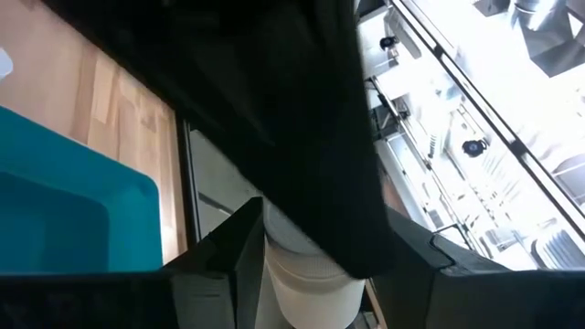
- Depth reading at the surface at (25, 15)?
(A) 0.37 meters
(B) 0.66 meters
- (A) 0.37 meters
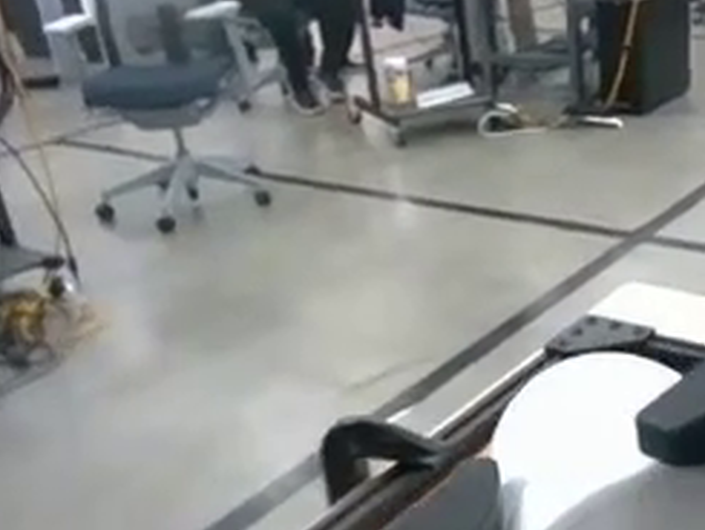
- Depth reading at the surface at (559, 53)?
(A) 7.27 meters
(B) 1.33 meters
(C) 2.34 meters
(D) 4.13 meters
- (D) 4.13 meters
